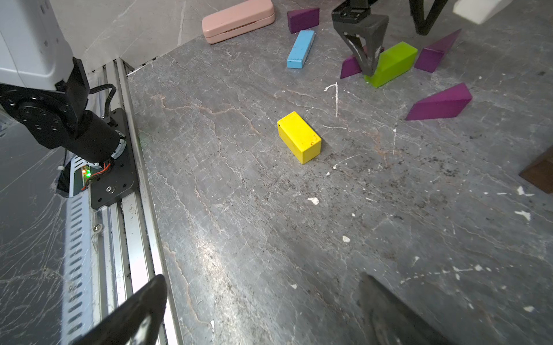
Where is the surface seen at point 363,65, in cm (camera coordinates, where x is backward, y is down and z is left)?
(-26.6, -13.7, -13.3)

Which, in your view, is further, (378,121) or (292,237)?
(378,121)

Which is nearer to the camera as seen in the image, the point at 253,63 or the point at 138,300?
the point at 138,300

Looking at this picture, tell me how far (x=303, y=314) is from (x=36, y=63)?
1.171ft

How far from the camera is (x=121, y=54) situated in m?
0.51

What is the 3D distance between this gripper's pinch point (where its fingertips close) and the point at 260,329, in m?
0.13

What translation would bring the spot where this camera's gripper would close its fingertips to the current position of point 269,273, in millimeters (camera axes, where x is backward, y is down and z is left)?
(-112, 50, -2)

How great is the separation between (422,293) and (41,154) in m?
0.63

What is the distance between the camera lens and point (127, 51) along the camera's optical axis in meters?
0.51

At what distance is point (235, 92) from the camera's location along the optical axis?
35.2 centimetres

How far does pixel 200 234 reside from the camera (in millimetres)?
242

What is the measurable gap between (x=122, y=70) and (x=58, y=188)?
30.2cm

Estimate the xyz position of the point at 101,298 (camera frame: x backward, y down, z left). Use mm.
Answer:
(-226, 138, 193)

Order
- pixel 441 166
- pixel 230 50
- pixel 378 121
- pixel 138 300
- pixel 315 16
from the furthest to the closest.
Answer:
pixel 230 50 > pixel 315 16 > pixel 378 121 > pixel 441 166 > pixel 138 300

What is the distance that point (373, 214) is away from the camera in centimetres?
21.4

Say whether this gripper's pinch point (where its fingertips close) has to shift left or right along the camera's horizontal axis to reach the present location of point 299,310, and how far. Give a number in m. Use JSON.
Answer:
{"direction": "right", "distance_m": 0.031}

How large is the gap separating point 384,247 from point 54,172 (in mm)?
525

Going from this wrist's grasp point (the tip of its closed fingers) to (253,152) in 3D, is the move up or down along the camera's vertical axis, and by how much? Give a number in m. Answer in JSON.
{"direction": "up", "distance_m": 0.078}

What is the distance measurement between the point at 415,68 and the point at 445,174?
17.0cm

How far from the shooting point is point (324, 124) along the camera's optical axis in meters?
0.28

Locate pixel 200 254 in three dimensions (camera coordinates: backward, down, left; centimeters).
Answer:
(-23.0, 9.1, 7.8)

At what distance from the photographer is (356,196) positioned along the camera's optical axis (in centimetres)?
22.6

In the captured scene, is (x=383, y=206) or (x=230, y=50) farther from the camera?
(x=230, y=50)

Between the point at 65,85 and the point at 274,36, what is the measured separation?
35.7 centimetres

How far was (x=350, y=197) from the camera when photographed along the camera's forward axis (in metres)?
0.23

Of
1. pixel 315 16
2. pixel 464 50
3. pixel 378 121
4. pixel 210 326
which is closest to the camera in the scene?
pixel 210 326

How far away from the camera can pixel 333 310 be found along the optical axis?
183 millimetres
